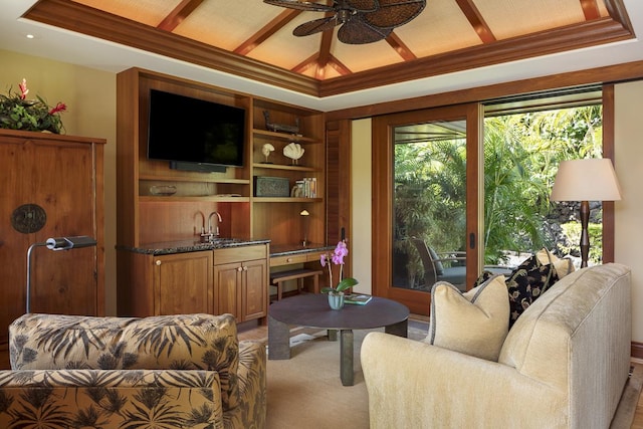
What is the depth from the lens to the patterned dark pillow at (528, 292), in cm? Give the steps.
Edge pixels: (509, 322), (558, 273)
Physical size across the view ≈ 34.6 cm
Size in the image = √((558 - 509)² + (322 - 273)²) = 69 px
Focal length ≈ 430 px
Distance from the camera = focal length × physical size / size in the image = 430 × 34.6 / 69 = 215.6 cm
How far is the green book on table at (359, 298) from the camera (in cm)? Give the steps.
Edge pixels: (344, 297), (371, 300)
Physical size across the view ≈ 21.9 cm
Size in the image = √((371 - 344)² + (300 - 297)²) = 27 px
Distance from the camera = focal length × physical size / size in the image = 430 × 21.9 / 27 = 348.8 cm
